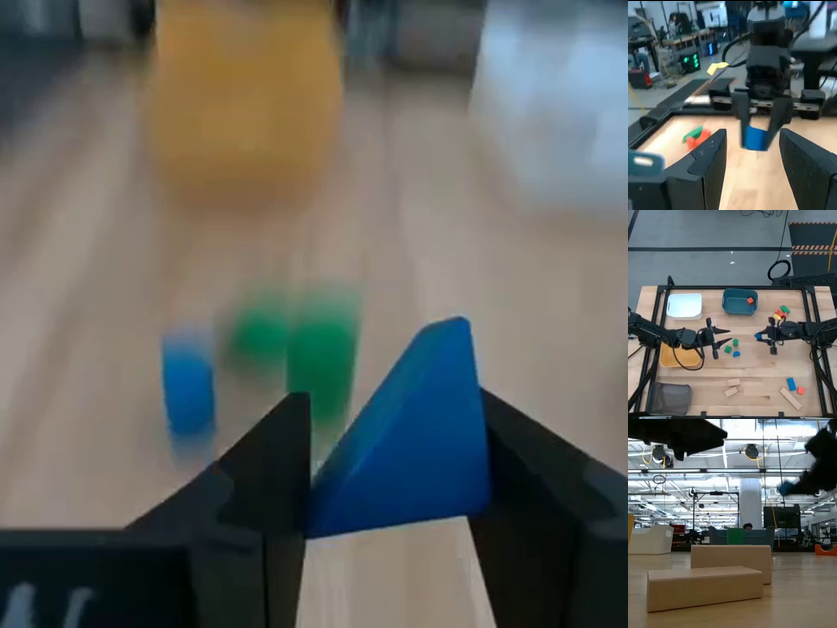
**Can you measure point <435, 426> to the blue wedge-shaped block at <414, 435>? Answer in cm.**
0.3 cm.

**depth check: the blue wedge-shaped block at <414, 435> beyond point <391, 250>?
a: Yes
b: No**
b

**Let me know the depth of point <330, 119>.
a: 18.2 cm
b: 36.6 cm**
b

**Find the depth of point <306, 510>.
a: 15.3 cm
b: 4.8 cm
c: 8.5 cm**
c

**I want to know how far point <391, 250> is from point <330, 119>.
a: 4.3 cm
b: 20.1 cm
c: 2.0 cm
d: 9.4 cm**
d

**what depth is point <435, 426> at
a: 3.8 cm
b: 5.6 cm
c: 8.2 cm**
c

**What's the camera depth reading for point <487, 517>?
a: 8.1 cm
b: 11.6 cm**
a

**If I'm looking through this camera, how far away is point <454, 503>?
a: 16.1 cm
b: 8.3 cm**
b

